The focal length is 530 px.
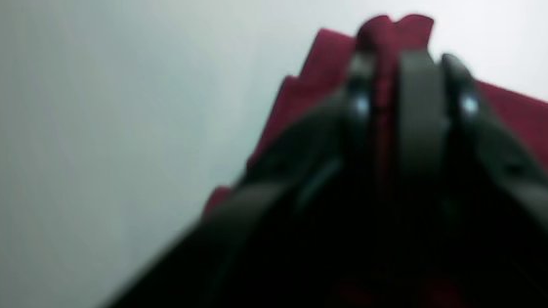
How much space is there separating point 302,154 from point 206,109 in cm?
16.3

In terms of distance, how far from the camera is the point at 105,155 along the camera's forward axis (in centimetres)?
26.0

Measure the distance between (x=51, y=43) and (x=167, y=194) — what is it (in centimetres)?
9.8

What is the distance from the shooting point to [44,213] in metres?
0.261

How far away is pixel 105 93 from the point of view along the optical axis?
0.268 metres

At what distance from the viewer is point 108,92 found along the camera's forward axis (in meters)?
0.268

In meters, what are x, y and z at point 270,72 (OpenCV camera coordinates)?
(-0.001, -0.038, 0.250)

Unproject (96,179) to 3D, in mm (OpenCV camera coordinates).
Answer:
(-75, 10, 259)

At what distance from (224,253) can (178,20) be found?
21.4 cm

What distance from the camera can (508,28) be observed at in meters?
0.225

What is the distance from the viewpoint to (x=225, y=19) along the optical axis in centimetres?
26.2

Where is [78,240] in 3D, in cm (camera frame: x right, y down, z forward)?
(-8.0, 3.6, 25.4)

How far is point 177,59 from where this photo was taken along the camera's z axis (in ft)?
0.863

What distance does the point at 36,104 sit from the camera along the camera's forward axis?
0.276 metres

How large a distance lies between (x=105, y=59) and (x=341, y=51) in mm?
113

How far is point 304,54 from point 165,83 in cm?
6.5

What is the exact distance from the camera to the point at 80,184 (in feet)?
0.853
